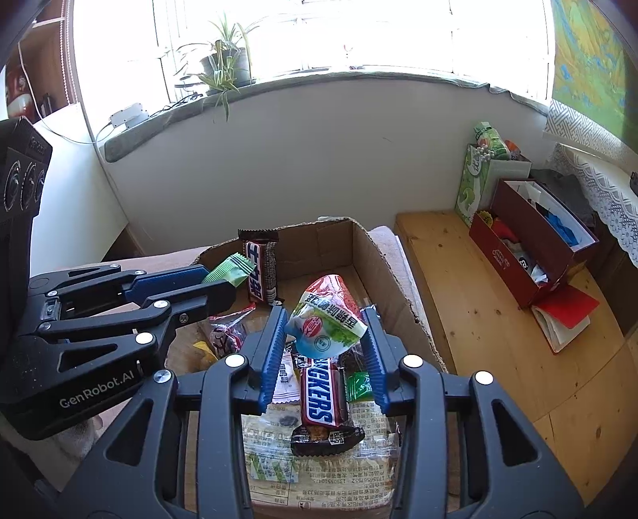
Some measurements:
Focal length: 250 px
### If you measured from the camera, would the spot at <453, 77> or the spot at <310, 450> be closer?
spot at <310, 450>

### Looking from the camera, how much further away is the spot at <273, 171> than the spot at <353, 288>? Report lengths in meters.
0.402

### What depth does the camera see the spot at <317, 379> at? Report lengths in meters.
0.134

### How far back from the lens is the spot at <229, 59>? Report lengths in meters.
0.356

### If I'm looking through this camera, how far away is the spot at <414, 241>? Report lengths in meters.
0.655

